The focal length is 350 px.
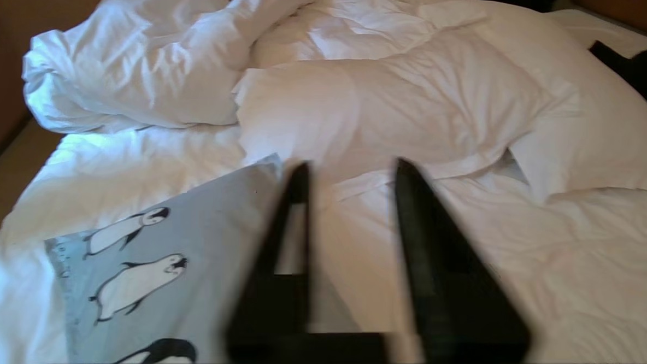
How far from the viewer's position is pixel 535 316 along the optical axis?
0.556 meters

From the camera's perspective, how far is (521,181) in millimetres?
803

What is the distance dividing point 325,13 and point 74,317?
3.886ft

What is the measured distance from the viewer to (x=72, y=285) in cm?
47.4

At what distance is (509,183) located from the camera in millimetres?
800

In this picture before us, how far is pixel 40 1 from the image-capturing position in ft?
5.945

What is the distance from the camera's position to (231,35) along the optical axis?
2.858 feet

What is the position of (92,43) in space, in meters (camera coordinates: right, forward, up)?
(-0.505, 0.764, 0.303)

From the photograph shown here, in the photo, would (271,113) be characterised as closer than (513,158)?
Yes

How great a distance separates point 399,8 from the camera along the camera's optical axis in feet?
3.885

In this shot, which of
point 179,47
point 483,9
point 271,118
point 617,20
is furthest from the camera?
point 617,20

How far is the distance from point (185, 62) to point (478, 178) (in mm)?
733

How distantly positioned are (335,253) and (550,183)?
18.81 inches

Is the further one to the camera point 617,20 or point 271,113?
point 617,20

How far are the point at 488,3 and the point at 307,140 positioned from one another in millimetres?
804

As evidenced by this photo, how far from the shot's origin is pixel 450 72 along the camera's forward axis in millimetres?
826

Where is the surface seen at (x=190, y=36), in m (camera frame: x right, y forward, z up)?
(-0.331, 0.870, 0.362)

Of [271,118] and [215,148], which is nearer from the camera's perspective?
[271,118]

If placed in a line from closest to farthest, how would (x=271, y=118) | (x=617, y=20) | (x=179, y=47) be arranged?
(x=271, y=118) < (x=179, y=47) < (x=617, y=20)

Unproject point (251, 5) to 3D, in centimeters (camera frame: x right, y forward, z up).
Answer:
(-19.9, 96.9, 49.1)

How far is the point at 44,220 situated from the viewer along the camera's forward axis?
668 mm

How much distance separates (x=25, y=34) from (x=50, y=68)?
1657mm

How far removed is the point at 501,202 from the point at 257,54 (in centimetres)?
75.6
